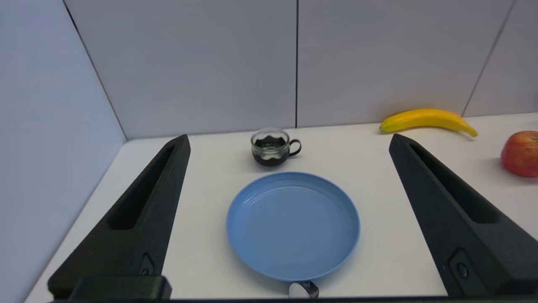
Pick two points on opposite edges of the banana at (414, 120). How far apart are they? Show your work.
Real size ≈ 17.6 cm
Opposite edges: (385, 119), (467, 123)
Apparent size = √((467 - 385)² + (123 - 119)²) = 82 px
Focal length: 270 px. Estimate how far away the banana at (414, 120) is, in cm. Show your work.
Distance = focal length · real size / apparent size = 270 · 17.6 / 82 = 58.0 cm
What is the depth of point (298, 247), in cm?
39.6
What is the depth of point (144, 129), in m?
0.64
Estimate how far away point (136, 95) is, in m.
0.58
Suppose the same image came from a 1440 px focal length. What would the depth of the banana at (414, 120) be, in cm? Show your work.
Distance = focal length · real size / apparent size = 1440 · 17.6 / 82 = 309.1 cm
